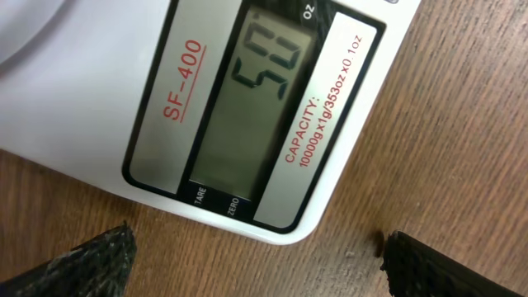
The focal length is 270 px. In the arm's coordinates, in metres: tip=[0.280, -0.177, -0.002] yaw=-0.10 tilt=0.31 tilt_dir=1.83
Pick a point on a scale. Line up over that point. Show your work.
Scale: at (190, 101)
Where the gripper would land: (264, 234)
Error right in the picture: about -0.019 m
Error up in the picture: about 0.049 m
Picture right, in the arm's axes = (cos(yaw), sin(yaw)) = (cos(-0.10), sin(-0.10)) = (0.995, -0.100)
Picture up, in the arm's axes = (-sin(yaw), cos(yaw)) = (0.100, 0.995)
Move = error right * picture right + error up * picture up = -0.019 * (0.995, -0.100) + 0.049 * (0.100, 0.995) = (-0.014, 0.051) m
Target = tip + move = (0.280, -0.177) + (-0.014, 0.051) = (0.266, -0.126) m
Length of the move = sqrt((-0.014)^2 + 0.051^2) = 0.053 m
Lined up to begin with (within 0.02 m)? 0.053 >= 0.02, so no
